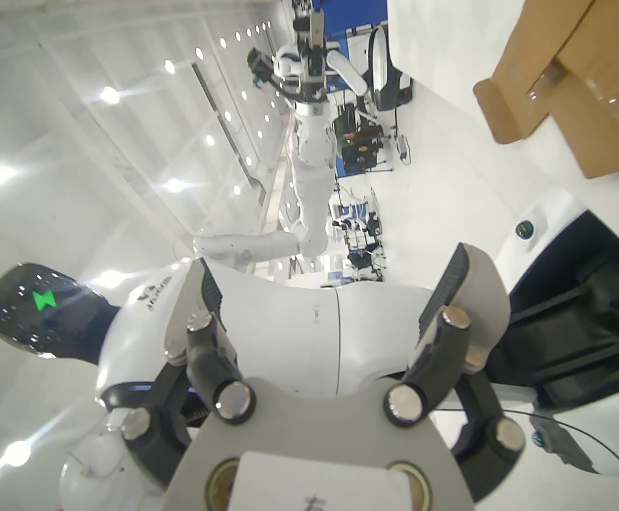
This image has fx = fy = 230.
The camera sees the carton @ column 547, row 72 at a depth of 0.17 m.
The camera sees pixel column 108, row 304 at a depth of 0.46 m.
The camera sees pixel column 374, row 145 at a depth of 4.47 m.
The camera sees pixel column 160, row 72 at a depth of 4.51 m.
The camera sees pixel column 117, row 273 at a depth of 3.95 m.
